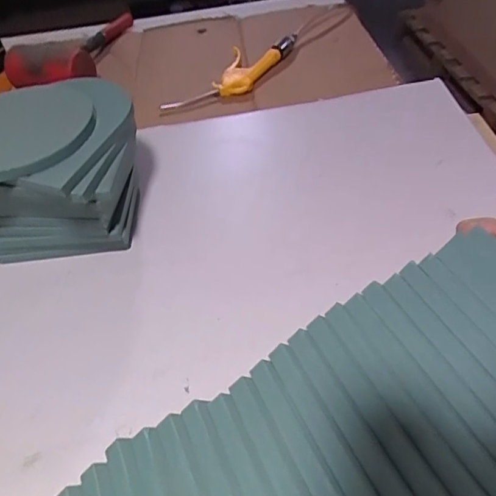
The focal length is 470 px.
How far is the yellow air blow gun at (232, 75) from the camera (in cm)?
78.4
